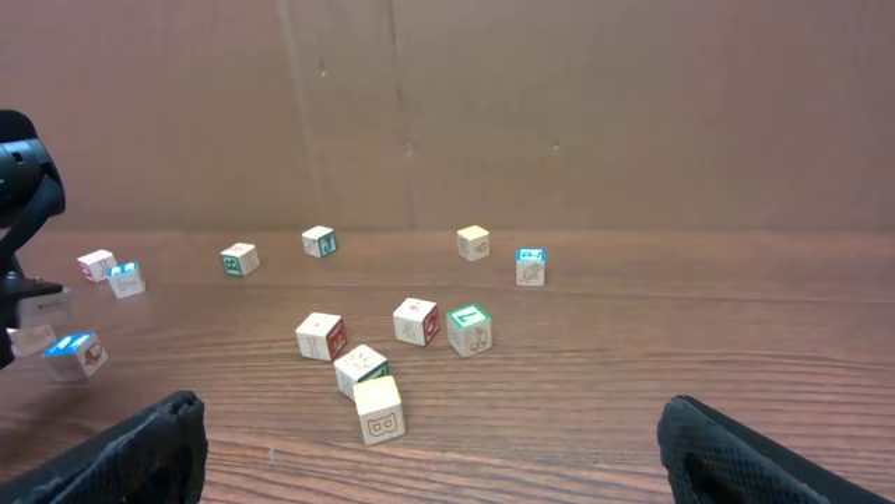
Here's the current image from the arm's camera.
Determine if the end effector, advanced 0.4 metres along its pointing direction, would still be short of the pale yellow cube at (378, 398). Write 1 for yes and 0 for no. 0
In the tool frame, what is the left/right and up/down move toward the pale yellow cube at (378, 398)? Shift 4.6 centimetres left and 15.2 centimetres down.
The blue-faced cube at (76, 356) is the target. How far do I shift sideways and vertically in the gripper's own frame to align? Move the gripper 32.2 centimetres left and 17.6 centimetres down.
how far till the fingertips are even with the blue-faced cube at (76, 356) Close to 24.4 centimetres.
